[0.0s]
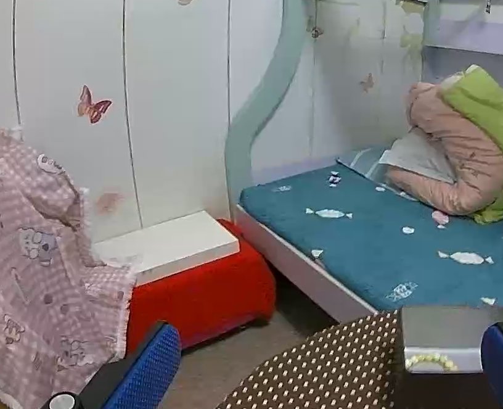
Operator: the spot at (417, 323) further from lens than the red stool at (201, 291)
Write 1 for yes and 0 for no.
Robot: 0
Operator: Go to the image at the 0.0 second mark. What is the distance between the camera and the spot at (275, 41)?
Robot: 1.44 meters
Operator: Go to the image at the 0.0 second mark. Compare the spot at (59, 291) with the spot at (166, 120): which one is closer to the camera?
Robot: The spot at (59, 291)
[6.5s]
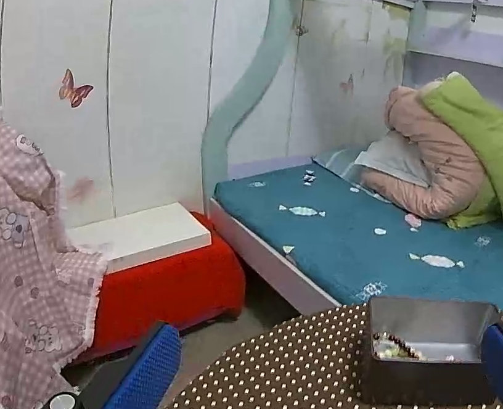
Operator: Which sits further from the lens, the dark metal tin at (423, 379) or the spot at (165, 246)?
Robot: The spot at (165, 246)
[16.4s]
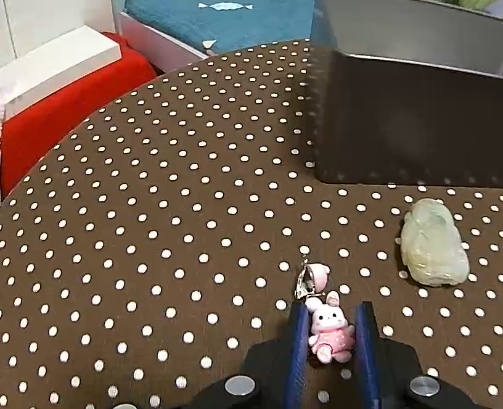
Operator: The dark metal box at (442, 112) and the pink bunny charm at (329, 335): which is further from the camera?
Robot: The dark metal box
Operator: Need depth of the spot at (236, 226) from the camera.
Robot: 0.17 meters
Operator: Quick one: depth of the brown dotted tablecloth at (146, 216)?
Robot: 0.17 meters
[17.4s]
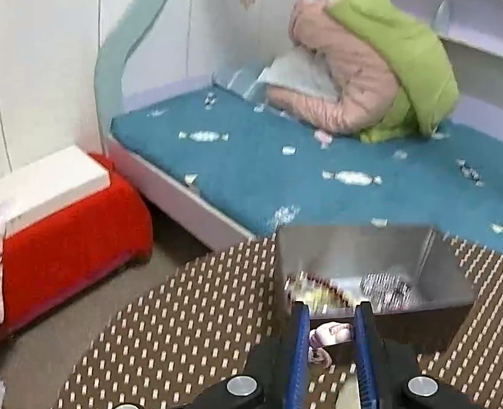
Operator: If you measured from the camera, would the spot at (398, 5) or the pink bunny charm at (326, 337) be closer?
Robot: The pink bunny charm at (326, 337)
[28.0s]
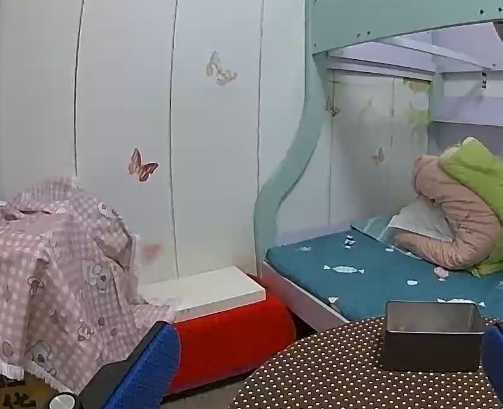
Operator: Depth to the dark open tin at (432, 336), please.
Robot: 0.44 meters
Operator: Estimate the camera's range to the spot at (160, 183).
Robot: 1.55 meters
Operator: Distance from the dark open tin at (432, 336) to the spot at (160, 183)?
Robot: 1.30 meters
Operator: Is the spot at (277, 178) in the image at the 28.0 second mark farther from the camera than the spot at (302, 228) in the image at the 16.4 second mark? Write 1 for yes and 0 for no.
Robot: 1
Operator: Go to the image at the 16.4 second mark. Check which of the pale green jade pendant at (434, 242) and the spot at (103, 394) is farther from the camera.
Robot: The pale green jade pendant at (434, 242)
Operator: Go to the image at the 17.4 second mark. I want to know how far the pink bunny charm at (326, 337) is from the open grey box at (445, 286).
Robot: 0.21 meters
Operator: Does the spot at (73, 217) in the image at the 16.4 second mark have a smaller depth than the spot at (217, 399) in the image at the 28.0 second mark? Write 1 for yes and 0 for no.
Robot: 1
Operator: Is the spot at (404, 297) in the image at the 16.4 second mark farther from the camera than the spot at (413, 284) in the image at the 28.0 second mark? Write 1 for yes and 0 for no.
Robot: 0
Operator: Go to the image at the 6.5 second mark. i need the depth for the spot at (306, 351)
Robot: 0.39 meters
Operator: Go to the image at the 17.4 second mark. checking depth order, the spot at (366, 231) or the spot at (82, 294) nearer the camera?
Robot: The spot at (366, 231)
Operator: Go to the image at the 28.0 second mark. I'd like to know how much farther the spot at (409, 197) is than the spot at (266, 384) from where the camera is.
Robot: 1.65 meters
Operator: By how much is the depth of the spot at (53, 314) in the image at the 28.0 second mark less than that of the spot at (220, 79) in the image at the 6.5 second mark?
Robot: 0.72 meters
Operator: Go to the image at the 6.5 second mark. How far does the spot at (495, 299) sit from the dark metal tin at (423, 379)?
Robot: 0.76 meters
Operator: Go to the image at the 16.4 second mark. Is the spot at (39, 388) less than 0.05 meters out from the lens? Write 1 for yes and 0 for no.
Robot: 0
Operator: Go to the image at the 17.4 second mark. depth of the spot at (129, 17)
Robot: 1.23 meters
